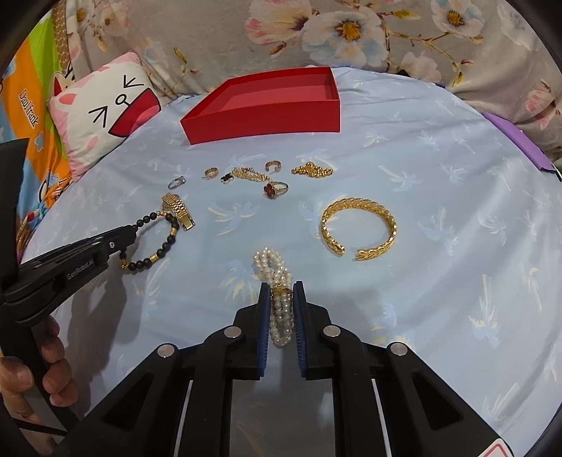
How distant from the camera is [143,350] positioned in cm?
12.0

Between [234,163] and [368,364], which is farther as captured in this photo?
[234,163]

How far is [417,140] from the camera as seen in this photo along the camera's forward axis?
23.8 centimetres

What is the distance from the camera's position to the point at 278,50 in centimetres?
42.9

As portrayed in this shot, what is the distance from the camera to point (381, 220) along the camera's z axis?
16.5cm

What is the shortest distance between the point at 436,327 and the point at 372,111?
0.346m

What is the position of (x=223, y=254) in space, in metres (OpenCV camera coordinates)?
(-0.046, 0.014, 0.167)

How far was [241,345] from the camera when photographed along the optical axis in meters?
0.070

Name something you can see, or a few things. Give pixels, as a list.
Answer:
- red clover ring (274, 190)
- white pearl bracelet (278, 278)
- gold cuff bangle (360, 229)

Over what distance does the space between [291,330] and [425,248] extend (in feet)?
0.383

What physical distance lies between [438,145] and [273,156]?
0.772 ft

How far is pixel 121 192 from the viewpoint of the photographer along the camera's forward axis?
10.43 inches

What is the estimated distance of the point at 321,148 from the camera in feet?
0.810

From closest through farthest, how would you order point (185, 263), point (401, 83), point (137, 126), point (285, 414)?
1. point (285, 414)
2. point (185, 263)
3. point (401, 83)
4. point (137, 126)

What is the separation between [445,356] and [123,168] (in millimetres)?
520

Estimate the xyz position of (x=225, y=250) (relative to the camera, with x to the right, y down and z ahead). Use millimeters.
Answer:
(-45, 11, 168)

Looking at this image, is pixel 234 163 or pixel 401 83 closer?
pixel 234 163

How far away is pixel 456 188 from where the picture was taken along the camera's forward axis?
0.579ft
